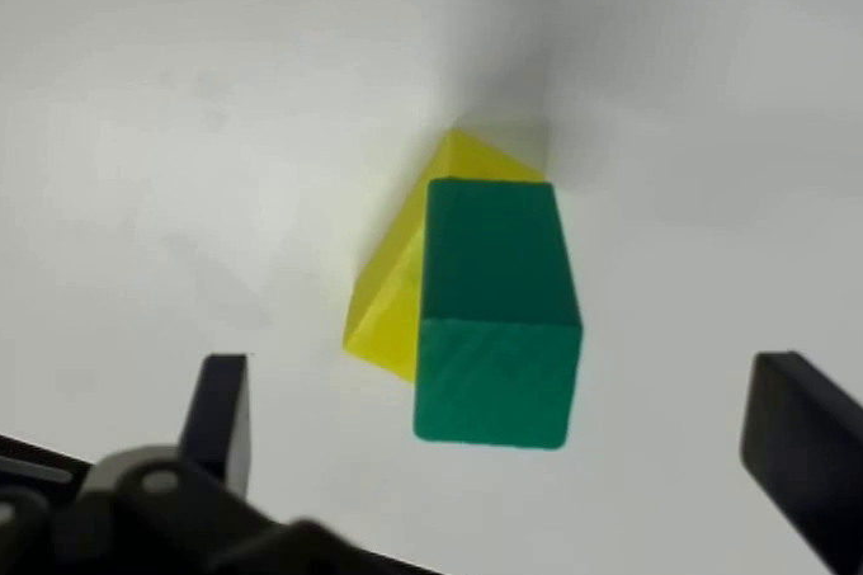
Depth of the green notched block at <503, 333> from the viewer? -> 169 mm
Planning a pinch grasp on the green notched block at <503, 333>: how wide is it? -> 29 mm
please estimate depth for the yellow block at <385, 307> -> 240 mm
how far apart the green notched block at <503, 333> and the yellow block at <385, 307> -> 73 mm
